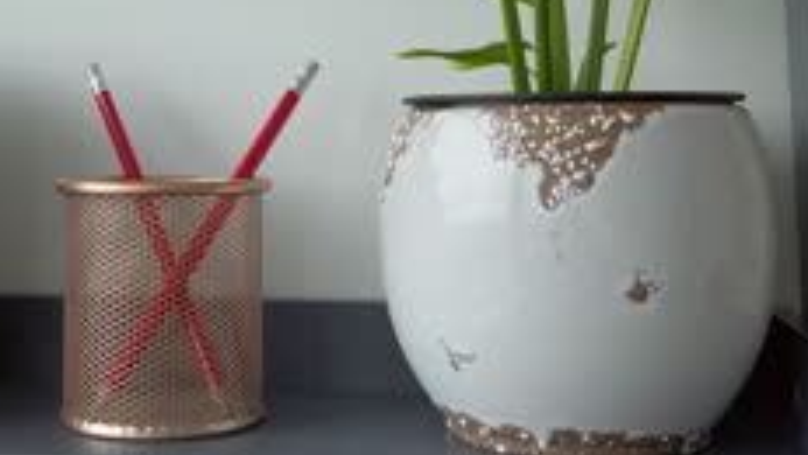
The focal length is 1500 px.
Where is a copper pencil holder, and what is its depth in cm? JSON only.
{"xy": [162, 306], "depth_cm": 61.7}
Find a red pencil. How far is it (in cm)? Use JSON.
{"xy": [208, 232], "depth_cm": 62.2}
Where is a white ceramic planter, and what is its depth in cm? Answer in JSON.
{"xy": [578, 267], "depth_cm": 53.4}
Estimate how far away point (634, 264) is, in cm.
53.3
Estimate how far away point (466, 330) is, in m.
0.552
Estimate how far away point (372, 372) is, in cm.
68.2
